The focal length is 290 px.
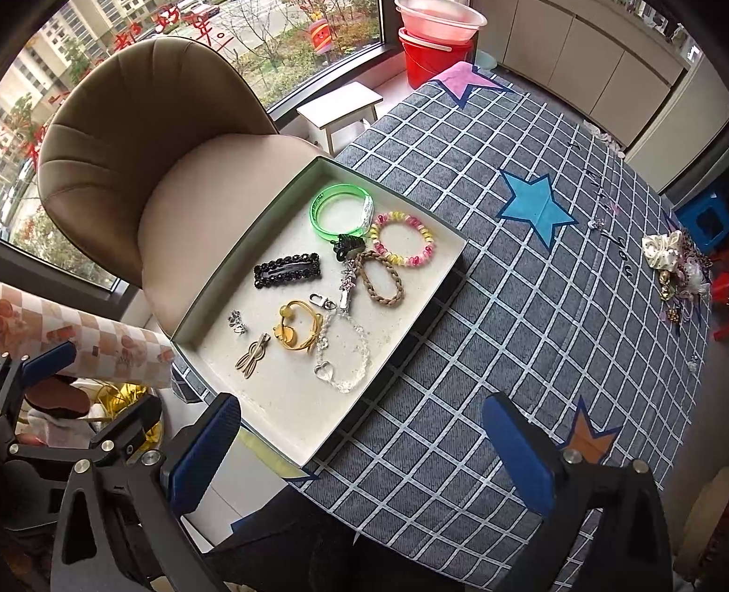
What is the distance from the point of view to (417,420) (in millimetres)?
273

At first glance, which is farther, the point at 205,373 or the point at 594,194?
the point at 594,194

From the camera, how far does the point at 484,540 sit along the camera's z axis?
222 mm

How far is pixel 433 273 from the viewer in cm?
31.0

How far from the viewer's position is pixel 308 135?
1071 millimetres

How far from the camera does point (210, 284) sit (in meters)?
0.297

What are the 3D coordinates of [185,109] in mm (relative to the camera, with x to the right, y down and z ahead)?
(-416, -450, 474)

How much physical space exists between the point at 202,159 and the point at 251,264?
452 millimetres

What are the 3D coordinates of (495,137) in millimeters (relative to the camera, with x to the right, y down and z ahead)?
(201, -248, 365)

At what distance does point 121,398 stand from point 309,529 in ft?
3.132

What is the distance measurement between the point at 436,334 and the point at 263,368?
0.190 m

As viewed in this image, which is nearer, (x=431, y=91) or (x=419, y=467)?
(x=419, y=467)

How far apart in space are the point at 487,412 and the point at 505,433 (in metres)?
0.016

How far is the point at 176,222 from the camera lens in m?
0.517

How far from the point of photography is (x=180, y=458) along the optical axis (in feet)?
0.219

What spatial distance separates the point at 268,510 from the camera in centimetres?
31.5

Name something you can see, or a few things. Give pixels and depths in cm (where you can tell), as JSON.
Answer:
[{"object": "green bangle", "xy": [341, 212]}, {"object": "clear bead bracelet", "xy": [345, 364]}, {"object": "brown chair", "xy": [158, 182], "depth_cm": 56.6}, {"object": "yellow hair tie", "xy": [296, 332]}, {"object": "blue stool", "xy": [706, 224]}, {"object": "small white stool", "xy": [341, 109], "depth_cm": 88.7}]

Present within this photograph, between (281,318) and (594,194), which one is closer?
(281,318)
